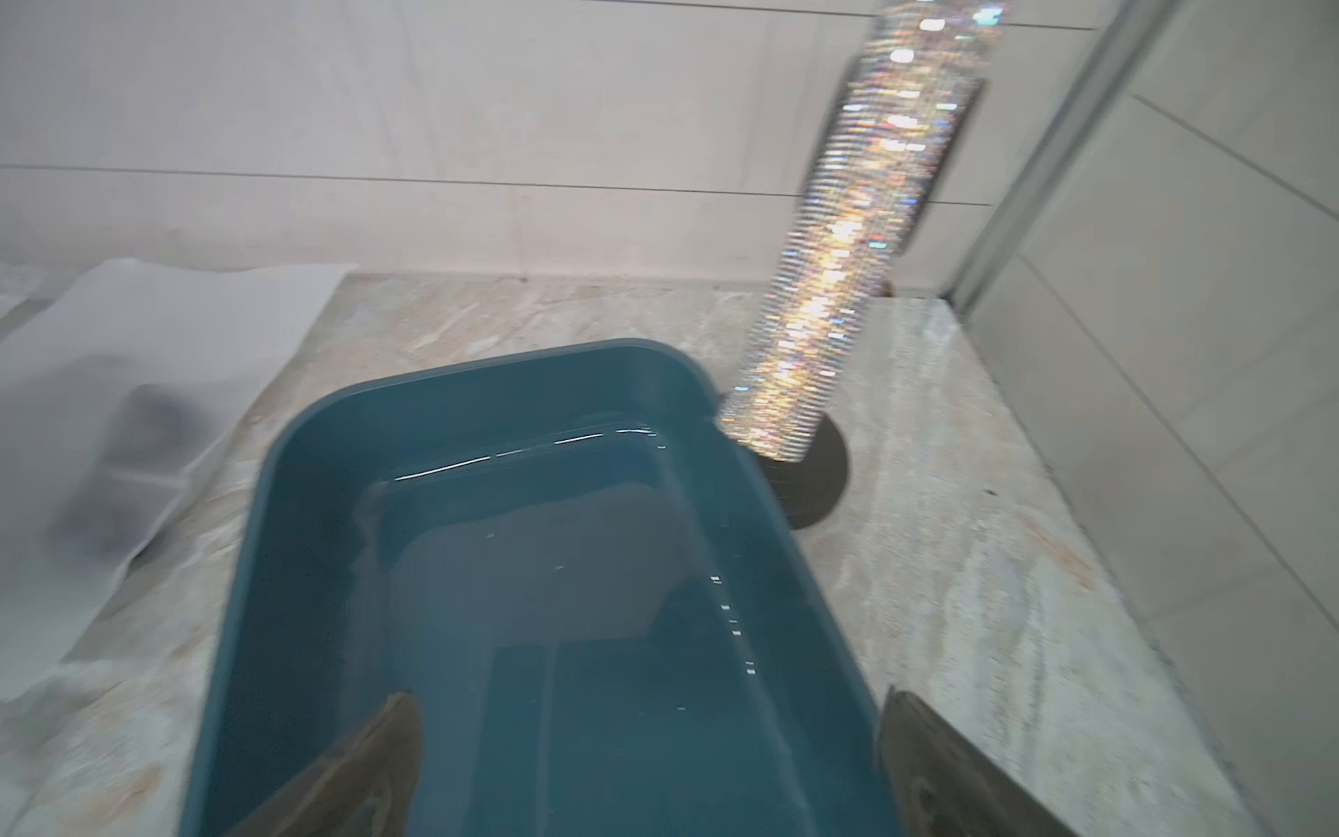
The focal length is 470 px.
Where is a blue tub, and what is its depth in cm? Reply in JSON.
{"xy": [305, 463], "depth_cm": 26.2}
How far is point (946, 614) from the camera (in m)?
0.290
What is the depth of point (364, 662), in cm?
26.0
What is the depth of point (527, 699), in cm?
25.1
